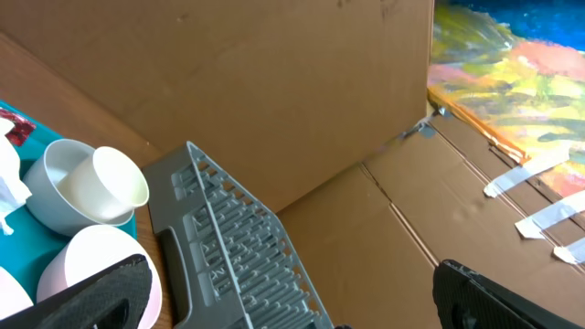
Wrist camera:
[request] Depth of the red wrapper at x=25, y=127 from the viewer? A rough figure will do.
[reply] Depth: 323 millimeters.
[request] Left or right: where is the red wrapper at x=25, y=127 relative to the jaws?
[reply] Should be left.
[request] How should I move, left or right, to get my gripper in line with the white napkin at x=15, y=193?
[reply] Left, I think.
[request] what sideways move puts the gripper in line with the teal tray at x=31, y=247? A rough figure will do.
[reply] My estimate is 252 millimeters to the left.
